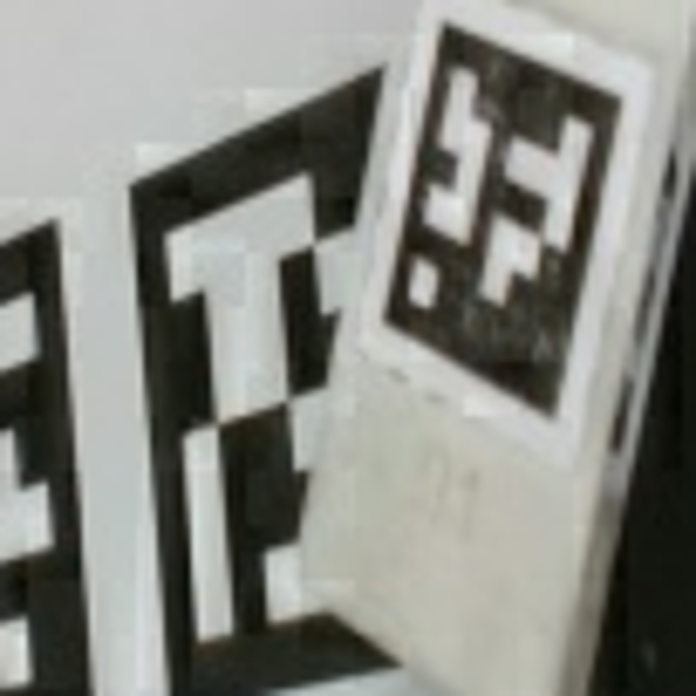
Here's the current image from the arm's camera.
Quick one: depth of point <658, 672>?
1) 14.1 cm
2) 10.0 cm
1

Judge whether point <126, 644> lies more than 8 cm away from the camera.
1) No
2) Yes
2

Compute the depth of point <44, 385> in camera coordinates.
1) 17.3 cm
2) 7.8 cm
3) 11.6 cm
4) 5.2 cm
1

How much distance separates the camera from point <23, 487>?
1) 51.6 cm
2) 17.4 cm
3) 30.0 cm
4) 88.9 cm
2

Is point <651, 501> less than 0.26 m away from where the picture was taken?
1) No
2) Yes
2

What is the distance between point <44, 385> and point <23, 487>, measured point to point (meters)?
0.010 m.

